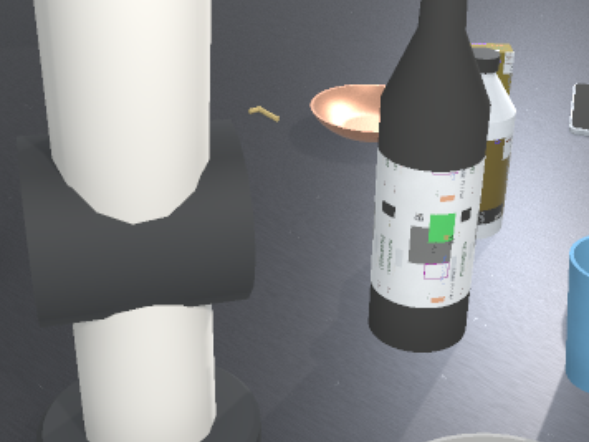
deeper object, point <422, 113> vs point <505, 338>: point <505, 338>
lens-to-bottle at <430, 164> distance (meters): 0.673
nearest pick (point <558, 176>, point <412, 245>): point <412, 245>
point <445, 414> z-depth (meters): 0.687
